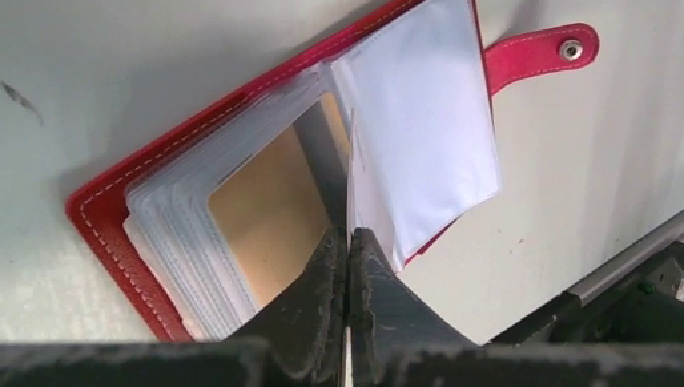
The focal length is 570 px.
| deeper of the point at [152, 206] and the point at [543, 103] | the point at [543, 103] |
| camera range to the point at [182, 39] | 152 mm |
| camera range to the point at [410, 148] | 214 mm |
